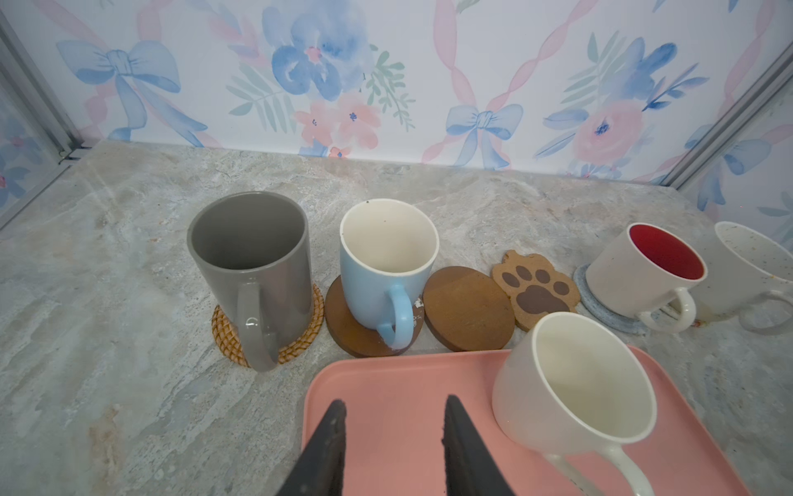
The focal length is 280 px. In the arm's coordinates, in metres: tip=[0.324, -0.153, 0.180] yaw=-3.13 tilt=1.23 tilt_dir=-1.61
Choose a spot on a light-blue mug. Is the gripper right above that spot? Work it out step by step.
Light-blue mug: at (386, 231)
Where the gripper would land: (357, 485)
Gap right in the picture ≈ 0.011 m
Gap up in the picture ≈ 0.175 m
Picture right, in the arm's axes = (cos(yaw), sin(yaw)) = (cos(-3.13), sin(-3.13)) = (-1.000, -0.012)
Picture up, in the arm's axes = (-sin(yaw), cos(yaw)) = (0.012, -1.000)
Move = gap right · picture right + gap up · picture up = 0.011 · (-1.000, -0.012) + 0.175 · (0.012, -1.000) = (-0.009, -0.175) m
Goal = tip + move = (0.324, -0.153) + (-0.009, -0.175) = (0.315, -0.328) m
Length of the move = √((-0.009)² + (-0.175)²) = 0.175 m
Lined up (within 0.02 m)? 0.175 ≥ 0.02, so no
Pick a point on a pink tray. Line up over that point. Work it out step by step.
Pink tray: at (395, 391)
Where the gripper would land: (357, 485)
Gap right in the picture ≈ 0.030 m
Gap up in the picture ≈ 0.065 m
Picture right, in the arm's axes = (cos(yaw), sin(yaw)) = (cos(-3.13), sin(-3.13)) = (-1.000, -0.012)
Picture up, in the arm's axes = (-sin(yaw), cos(yaw)) = (0.012, -1.000)
Move = gap right · picture right + gap up · picture up = 0.030 · (-1.000, -0.012) + 0.065 · (0.012, -1.000) = (-0.029, -0.065) m
Goal = tip + move = (0.324, -0.153) + (-0.029, -0.065) = (0.295, -0.218) m
Length of the move = √((-0.029)² + (-0.065)²) = 0.071 m
Lined up before the move (within 0.02 m)? 0.071 ≥ 0.02, so no
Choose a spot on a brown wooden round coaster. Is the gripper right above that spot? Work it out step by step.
Brown wooden round coaster: at (466, 304)
Where the gripper would land: (357, 485)
Gap right in the picture ≈ 0.116 m
Gap up in the picture ≈ 0.157 m
Picture right, in the arm's axes = (cos(yaw), sin(yaw)) = (cos(-3.13), sin(-3.13)) = (-1.000, -0.012)
Picture up, in the arm's axes = (-sin(yaw), cos(yaw)) = (0.012, -1.000)
Move = gap right · picture right + gap up · picture up = 0.116 · (-1.000, -0.012) + 0.157 · (0.012, -1.000) = (-0.114, -0.158) m
Goal = tip + move = (0.324, -0.153) + (-0.114, -0.158) = (0.210, -0.311) m
Length of the move = √((-0.114)² + (-0.158)²) = 0.195 m
Lined up (within 0.02 m)? 0.195 ≥ 0.02, so no
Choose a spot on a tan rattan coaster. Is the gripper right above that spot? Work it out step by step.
Tan rattan coaster: at (224, 331)
Where the gripper would land: (357, 485)
Gap right in the picture ≈ -0.137 m
Gap up in the picture ≈ 0.110 m
Picture right, in the arm's axes = (cos(yaw), sin(yaw)) = (cos(-3.13), sin(-3.13)) = (-1.000, -0.012)
Picture up, in the arm's axes = (-sin(yaw), cos(yaw)) = (0.012, -1.000)
Move = gap right · picture right + gap up · picture up = -0.137 · (-1.000, -0.012) + 0.110 · (0.012, -1.000) = (0.138, -0.108) m
Goal = tip + move = (0.324, -0.153) + (0.138, -0.108) = (0.462, -0.261) m
Length of the move = √(0.138² + (-0.108)²) = 0.175 m
Lined up (within 0.02 m)? 0.175 ≥ 0.02, so no
